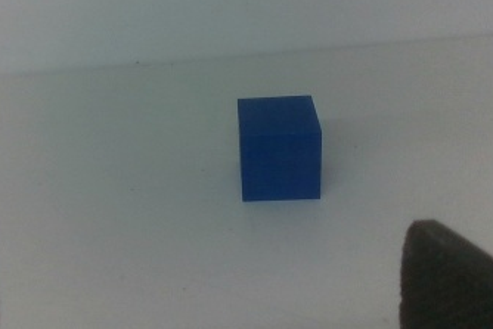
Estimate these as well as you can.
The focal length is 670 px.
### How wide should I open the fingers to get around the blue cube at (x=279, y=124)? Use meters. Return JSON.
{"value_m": 0.048}

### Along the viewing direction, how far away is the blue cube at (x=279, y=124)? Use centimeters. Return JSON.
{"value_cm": 41.1}

